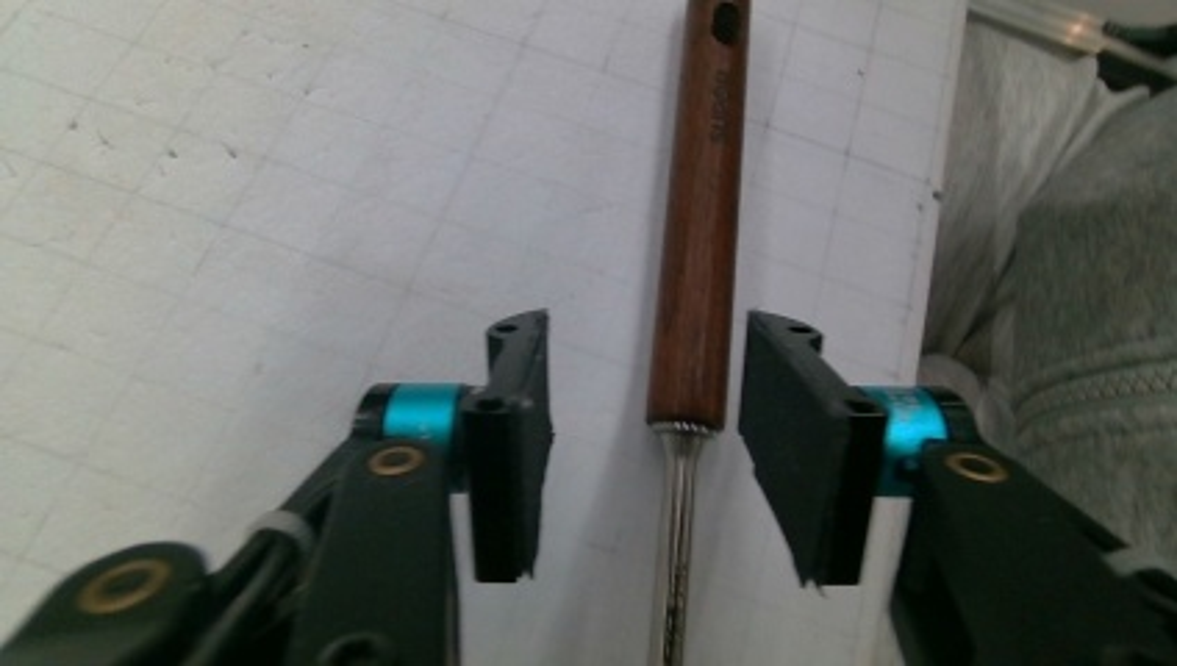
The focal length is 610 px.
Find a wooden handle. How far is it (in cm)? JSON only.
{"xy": [698, 284], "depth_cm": 13.2}
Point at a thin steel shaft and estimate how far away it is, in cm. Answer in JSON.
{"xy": [684, 437], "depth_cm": 12.3}
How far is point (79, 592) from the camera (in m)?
0.050
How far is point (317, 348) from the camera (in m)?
0.135
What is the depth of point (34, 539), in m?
0.118
